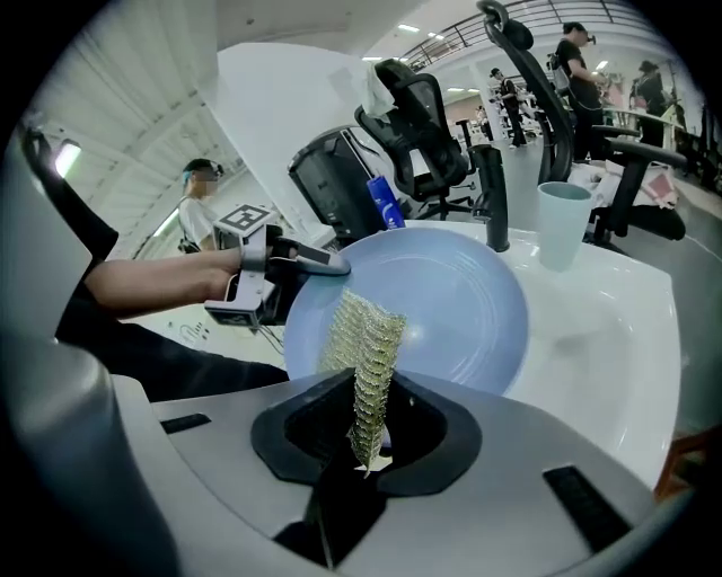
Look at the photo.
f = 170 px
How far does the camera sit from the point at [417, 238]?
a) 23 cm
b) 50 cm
a)

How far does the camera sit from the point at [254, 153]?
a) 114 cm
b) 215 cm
a)

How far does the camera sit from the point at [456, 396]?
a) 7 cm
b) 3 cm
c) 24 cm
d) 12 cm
a)

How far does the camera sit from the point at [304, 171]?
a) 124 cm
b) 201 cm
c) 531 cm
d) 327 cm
a)

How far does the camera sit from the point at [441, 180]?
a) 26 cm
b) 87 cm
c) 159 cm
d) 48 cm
b)

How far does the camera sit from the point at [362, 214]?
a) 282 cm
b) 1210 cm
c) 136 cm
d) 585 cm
c)

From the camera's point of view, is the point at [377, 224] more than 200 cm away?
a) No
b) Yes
a)

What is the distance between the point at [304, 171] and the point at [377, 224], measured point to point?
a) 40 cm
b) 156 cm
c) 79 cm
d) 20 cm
c)

